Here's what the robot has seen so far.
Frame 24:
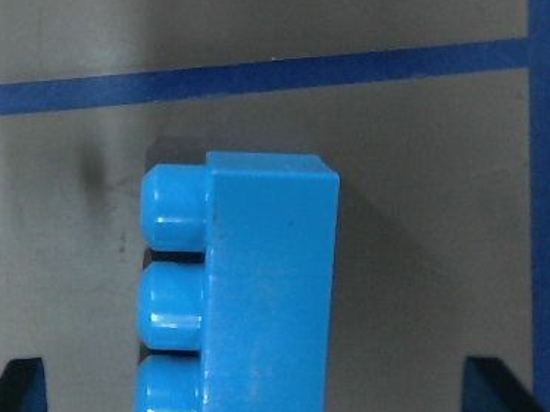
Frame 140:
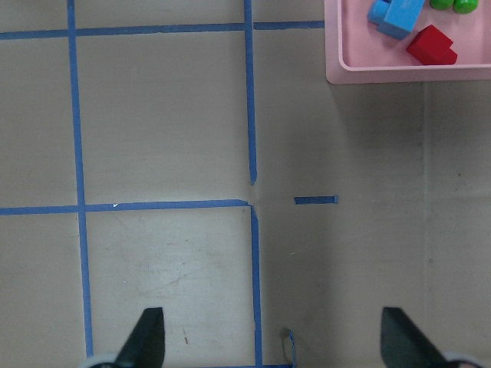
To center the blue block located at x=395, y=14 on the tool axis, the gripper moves 17.1 cm to the right and 23.8 cm up.
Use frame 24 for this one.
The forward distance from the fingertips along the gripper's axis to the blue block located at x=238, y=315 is 3.6 cm.
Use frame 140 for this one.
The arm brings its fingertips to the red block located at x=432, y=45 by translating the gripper 22.0 cm to the right, 20.1 cm up and 31.7 cm forward.
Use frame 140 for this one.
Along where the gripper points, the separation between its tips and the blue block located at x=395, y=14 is 31.6 cm.
